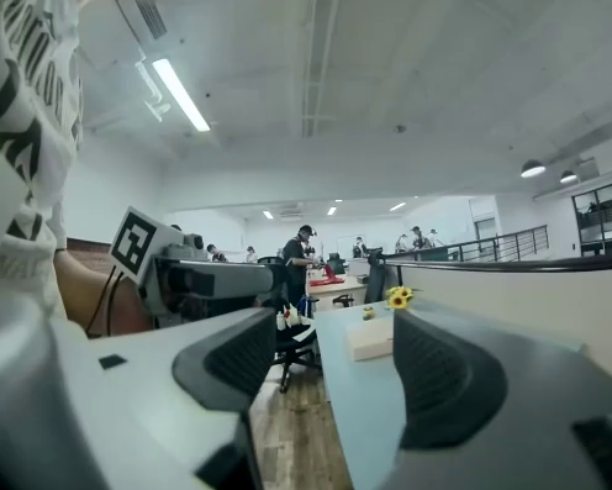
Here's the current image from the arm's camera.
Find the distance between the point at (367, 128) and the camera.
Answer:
3111 mm.
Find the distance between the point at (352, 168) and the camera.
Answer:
3148 mm.
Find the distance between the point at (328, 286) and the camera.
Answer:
2349 mm.
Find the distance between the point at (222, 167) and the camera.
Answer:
3133 mm.
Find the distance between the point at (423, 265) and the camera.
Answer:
1204 mm.
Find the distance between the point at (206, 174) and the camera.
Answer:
3129 mm.
